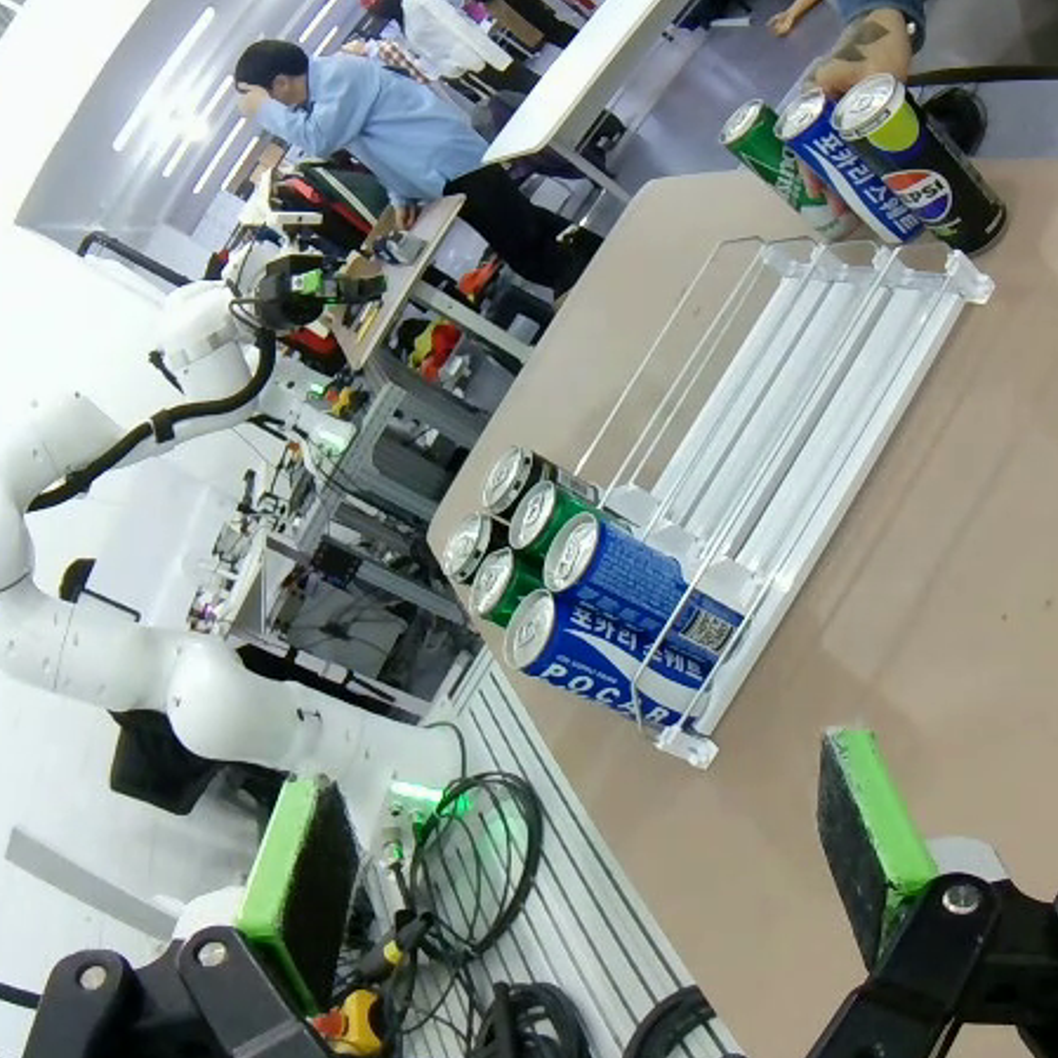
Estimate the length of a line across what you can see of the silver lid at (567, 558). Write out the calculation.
Physical span ≈ 4.8 cm
Opposite edges: (554, 587), (589, 515)
Apparent span = √((589 - 554)² + (587 - 515)²) = 80 px
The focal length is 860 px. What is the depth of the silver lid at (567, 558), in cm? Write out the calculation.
Distance from the camera = focal length · physical span / apparent span = 860 · 4.8 / 80 = 51.6 cm
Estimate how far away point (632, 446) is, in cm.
82.0
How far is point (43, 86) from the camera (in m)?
2.884
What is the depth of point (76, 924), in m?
2.089
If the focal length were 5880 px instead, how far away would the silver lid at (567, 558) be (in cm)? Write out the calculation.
Distance from the camera = focal length · physical span / apparent span = 5880 · 4.8 / 80 = 352.8 cm
